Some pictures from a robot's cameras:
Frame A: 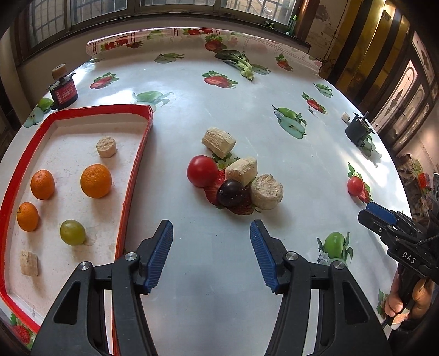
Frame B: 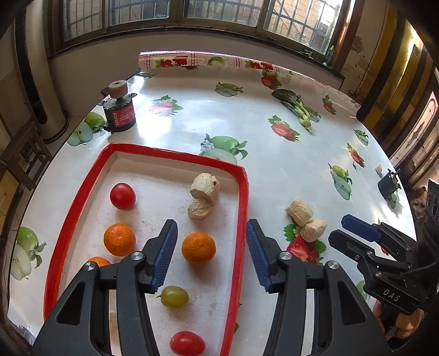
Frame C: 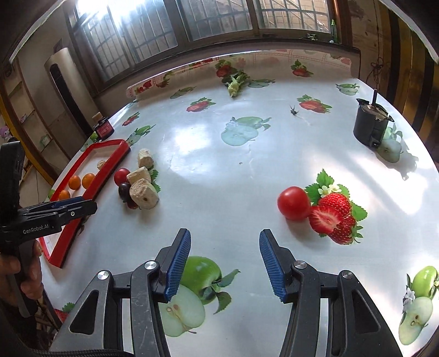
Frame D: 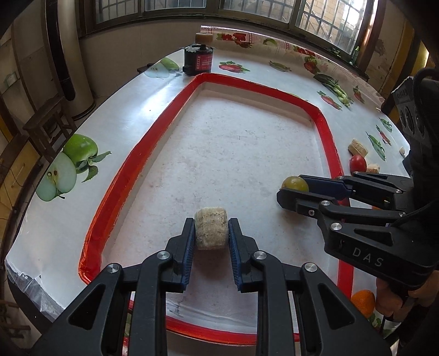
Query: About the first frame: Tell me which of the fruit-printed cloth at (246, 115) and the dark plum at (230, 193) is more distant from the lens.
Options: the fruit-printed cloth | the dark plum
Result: the fruit-printed cloth
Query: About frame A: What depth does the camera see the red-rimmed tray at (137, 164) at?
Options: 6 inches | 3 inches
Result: 6 inches
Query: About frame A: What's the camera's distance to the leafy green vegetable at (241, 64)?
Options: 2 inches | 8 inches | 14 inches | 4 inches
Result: 14 inches
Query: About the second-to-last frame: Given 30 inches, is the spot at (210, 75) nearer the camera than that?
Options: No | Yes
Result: Yes
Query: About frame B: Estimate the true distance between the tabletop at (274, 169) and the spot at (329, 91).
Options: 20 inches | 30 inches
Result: 20 inches
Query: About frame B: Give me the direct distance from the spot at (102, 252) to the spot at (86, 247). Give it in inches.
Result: 1 inch
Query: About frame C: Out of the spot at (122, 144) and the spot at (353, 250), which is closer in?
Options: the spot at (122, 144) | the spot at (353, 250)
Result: the spot at (353, 250)
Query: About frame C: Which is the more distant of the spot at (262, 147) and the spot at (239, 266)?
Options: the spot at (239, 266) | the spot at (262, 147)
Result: the spot at (262, 147)
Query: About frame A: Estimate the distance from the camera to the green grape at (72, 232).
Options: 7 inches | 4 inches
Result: 4 inches
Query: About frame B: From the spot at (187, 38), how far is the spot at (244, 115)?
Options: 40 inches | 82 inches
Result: 40 inches
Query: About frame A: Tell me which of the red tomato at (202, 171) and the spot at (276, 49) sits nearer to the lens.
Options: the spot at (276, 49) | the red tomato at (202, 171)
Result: the red tomato at (202, 171)
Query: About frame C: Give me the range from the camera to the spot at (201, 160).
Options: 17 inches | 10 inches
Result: 10 inches
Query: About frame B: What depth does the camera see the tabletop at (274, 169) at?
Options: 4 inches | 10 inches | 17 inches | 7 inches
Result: 10 inches
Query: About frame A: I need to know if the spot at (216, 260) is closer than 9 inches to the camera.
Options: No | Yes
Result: Yes
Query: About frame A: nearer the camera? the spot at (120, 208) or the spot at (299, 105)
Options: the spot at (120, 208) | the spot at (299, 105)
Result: the spot at (120, 208)
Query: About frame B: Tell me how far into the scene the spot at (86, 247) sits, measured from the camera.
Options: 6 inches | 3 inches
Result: 6 inches
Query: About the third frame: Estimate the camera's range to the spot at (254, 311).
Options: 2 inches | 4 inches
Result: 4 inches
